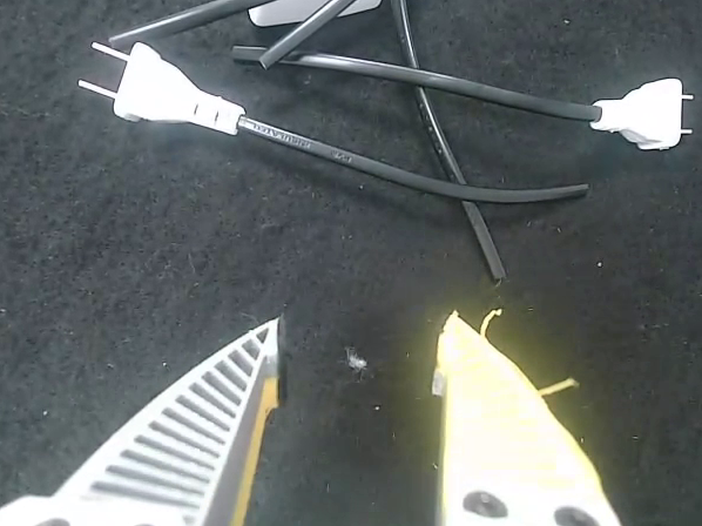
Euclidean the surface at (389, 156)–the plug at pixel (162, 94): 8 centimetres
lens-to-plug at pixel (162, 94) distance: 17 centimetres
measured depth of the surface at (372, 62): 18 centimetres
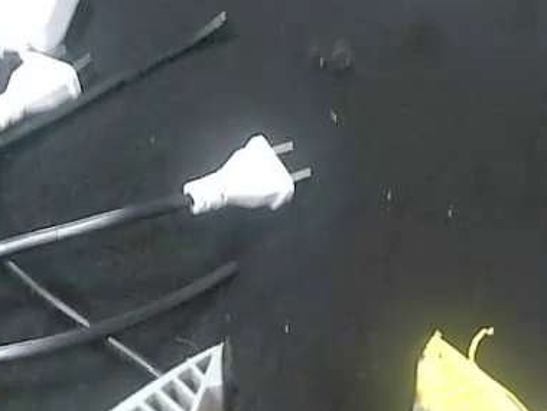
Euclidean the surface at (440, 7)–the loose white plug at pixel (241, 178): 16 centimetres
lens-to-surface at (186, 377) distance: 11 centimetres
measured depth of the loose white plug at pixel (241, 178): 23 centimetres
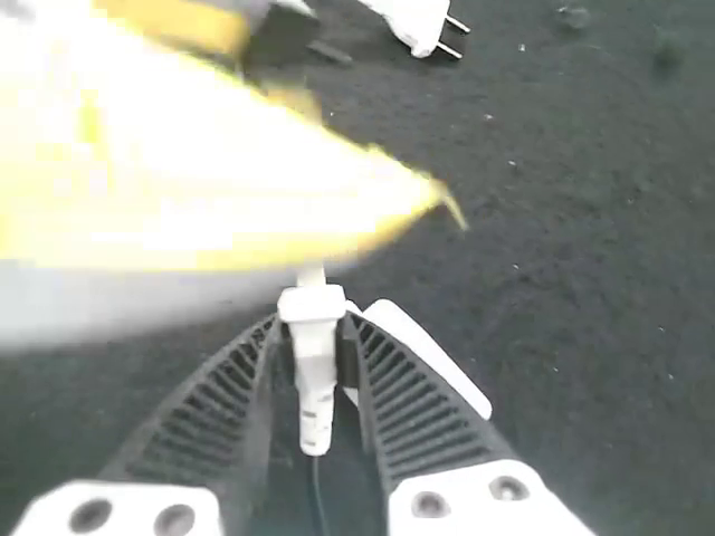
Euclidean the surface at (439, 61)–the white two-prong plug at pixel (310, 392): 16 centimetres
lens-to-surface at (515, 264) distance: 19 centimetres
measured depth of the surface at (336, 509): 16 centimetres
